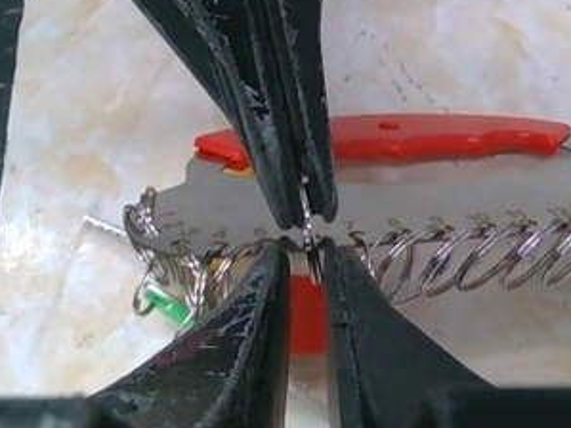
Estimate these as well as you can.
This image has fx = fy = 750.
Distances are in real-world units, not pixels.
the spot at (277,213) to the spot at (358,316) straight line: 5.6 centimeters.
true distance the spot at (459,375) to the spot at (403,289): 8.9 centimeters.
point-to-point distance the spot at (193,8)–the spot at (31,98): 15.2 centimeters.
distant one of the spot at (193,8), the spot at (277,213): The spot at (277,213).
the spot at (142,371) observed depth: 9.0 centimeters.
